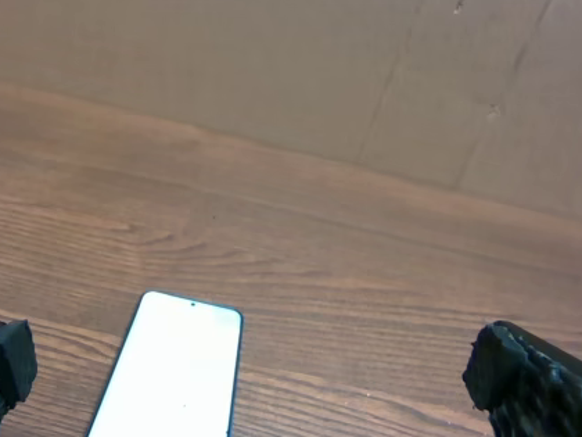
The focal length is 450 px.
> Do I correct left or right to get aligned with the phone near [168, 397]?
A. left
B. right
A. left
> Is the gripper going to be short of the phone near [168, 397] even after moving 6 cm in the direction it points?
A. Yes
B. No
A. Yes
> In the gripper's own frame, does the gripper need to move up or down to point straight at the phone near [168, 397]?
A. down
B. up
A. down
